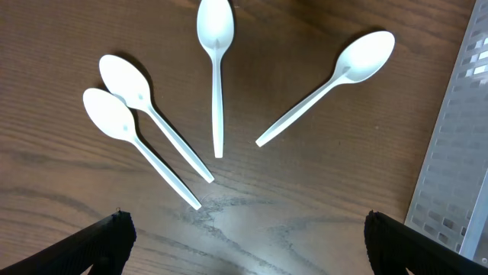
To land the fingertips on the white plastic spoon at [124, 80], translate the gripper 125 mm to the left, 13 mm up and 184 mm forward.
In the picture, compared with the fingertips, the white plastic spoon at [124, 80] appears higher.
